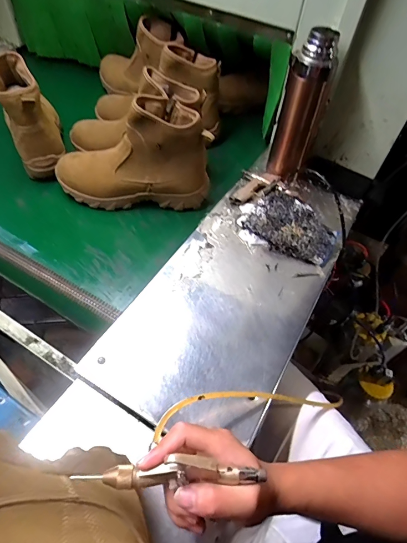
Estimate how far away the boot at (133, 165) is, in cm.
61.3
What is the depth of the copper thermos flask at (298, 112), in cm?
61.3
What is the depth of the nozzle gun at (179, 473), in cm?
27.1
